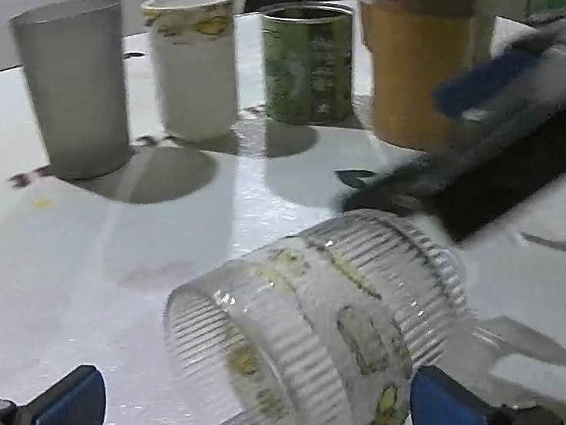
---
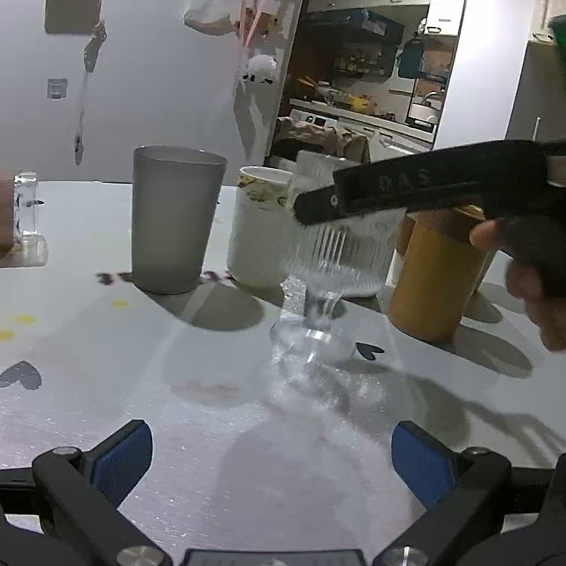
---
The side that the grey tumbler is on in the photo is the left.
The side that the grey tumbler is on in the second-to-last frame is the left.
